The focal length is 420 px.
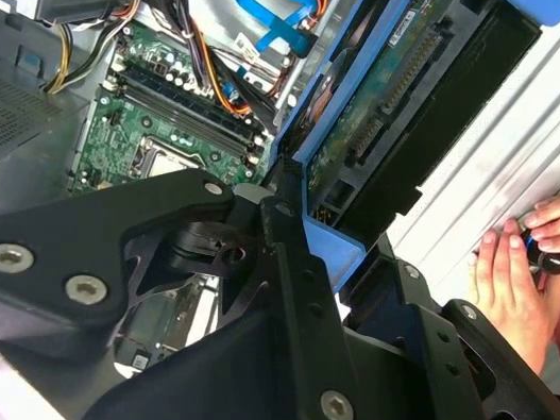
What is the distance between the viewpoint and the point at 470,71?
0.097m

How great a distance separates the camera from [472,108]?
0.101 meters

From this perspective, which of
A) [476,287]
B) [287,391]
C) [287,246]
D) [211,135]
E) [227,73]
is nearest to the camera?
[287,391]

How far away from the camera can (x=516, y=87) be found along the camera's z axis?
410mm

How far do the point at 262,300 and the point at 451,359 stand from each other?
42 millimetres

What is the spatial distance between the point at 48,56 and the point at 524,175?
19.99 inches

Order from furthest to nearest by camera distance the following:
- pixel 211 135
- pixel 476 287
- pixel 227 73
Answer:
1. pixel 476 287
2. pixel 211 135
3. pixel 227 73

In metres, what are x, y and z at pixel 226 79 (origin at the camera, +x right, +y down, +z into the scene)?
(-0.045, -0.111, 0.362)

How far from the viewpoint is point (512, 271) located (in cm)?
46.5

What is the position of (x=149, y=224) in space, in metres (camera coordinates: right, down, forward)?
(-0.028, 0.003, 0.091)

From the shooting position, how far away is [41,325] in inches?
2.54

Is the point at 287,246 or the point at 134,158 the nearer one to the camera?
the point at 287,246

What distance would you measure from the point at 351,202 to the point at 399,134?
0.025 meters

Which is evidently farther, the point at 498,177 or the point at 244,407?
the point at 498,177

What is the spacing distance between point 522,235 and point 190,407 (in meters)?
0.494

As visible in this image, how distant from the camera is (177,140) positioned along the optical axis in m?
0.441

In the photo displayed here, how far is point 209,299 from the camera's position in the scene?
0.526 metres

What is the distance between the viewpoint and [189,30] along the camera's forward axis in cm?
33.3

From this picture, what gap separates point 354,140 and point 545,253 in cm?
42.3

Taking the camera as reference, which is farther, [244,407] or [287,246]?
[287,246]

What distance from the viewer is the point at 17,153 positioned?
0.330 metres

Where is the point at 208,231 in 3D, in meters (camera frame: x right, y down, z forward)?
(-0.018, 0.006, 0.110)

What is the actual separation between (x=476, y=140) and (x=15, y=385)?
459 mm
